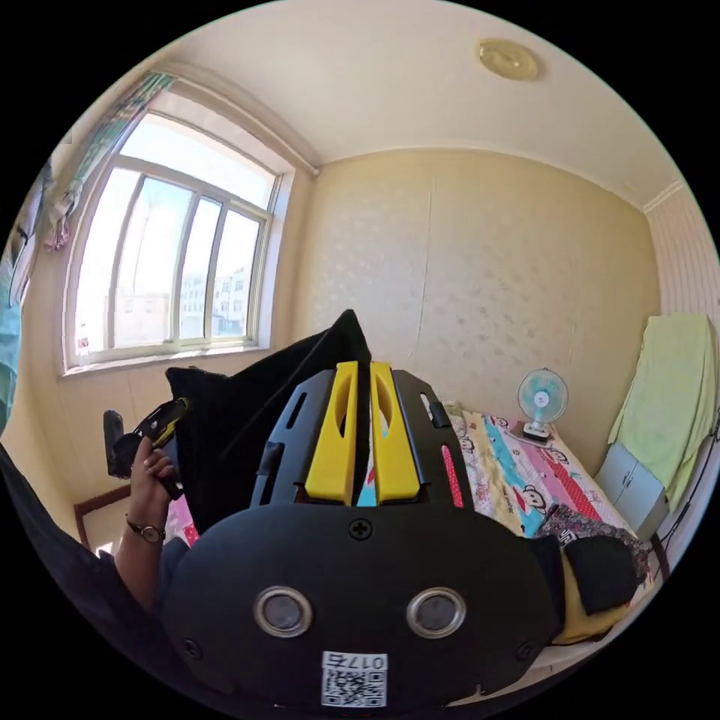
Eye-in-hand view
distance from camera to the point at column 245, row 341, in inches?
Approx. 81.9 in.

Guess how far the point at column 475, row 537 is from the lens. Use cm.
Approx. 4.0 cm.

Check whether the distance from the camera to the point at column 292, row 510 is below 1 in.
No.

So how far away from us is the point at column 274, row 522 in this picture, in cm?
Approx. 4.5 cm.

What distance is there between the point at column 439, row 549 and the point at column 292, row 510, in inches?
Approx. 1.6 in.

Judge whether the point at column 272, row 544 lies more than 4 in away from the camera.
No.

